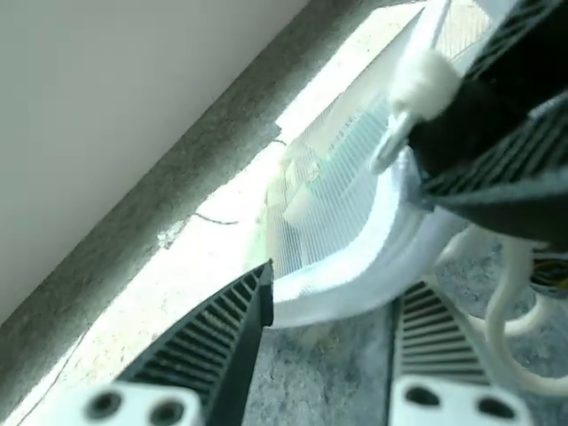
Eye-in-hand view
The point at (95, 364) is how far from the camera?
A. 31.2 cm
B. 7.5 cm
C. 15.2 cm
A
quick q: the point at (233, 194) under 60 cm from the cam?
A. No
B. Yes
B
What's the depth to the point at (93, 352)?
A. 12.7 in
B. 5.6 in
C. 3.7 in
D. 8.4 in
A
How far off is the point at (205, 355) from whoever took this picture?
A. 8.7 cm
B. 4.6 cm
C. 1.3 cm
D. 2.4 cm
A
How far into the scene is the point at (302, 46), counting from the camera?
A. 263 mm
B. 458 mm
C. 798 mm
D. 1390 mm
B
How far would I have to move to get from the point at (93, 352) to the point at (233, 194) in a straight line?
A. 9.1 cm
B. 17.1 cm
B
